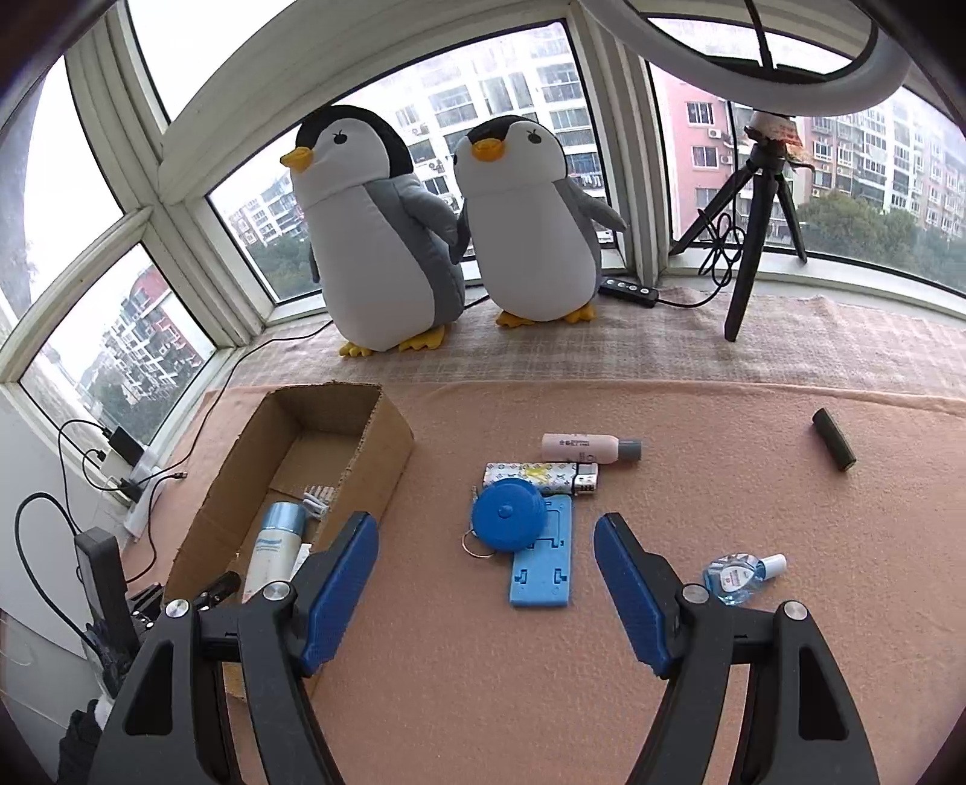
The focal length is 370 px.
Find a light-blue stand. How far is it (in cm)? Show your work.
Pixel: (544, 556)
Opposite edges: (521, 550), (571, 552)
Size in pixels = sqrt((571 - 521)^2 + (552 - 550)^2) = 50 px
True size ≈ 3.2 cm
Distance from the camera = focal length * true size / size in pixels = 370 * 3.2 / 50 = 23.7 cm
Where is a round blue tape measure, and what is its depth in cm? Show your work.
Pixel: (508, 517)
Opposite edges: (471, 515), (546, 515)
Size in pixels = 546 - 471 = 75 px
True size ≈ 5.0 cm
Distance from the camera = focal length * true size / size in pixels = 370 * 5.0 / 75 = 24.7 cm
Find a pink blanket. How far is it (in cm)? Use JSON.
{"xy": [725, 483], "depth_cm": 21.7}
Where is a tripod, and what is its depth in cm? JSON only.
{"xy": [755, 230], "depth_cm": 23.0}
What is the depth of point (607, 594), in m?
0.201
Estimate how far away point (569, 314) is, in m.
0.366
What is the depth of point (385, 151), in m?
0.293
